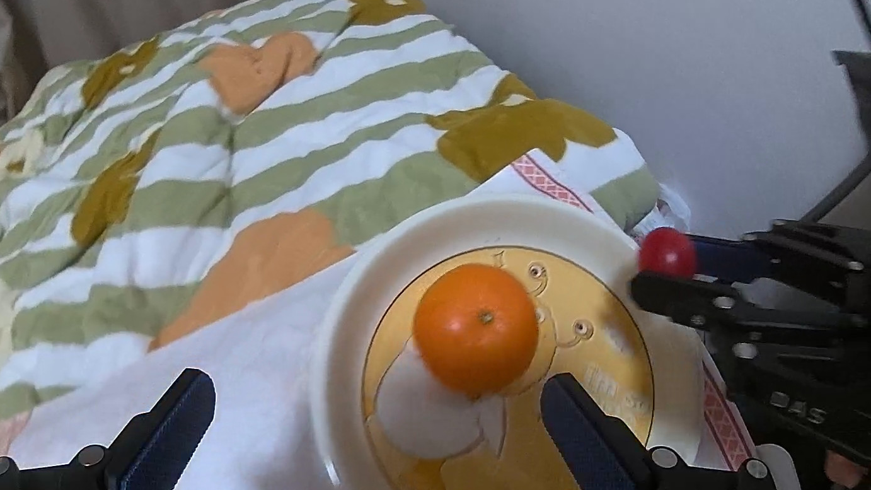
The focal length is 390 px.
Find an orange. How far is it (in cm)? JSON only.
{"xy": [478, 328], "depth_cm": 15.3}
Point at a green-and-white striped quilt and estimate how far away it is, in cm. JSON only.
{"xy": [194, 161], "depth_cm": 48.3}
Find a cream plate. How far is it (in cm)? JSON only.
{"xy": [345, 319], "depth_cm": 17.7}
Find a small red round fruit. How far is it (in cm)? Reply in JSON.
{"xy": [667, 253], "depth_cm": 13.5}
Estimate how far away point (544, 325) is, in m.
0.198
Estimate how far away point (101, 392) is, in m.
0.204
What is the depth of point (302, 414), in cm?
18.4
